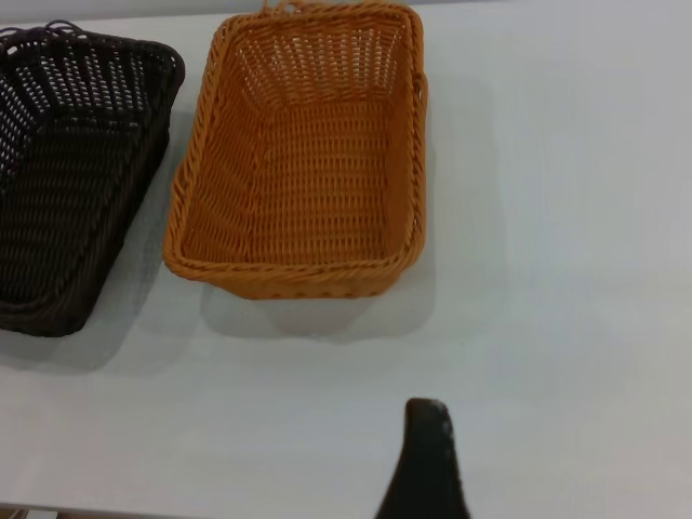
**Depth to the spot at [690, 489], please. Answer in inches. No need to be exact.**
About 17 in.

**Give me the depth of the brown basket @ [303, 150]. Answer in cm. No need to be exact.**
About 62 cm.

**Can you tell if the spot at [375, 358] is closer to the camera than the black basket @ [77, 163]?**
Yes.

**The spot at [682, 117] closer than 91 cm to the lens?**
Yes.

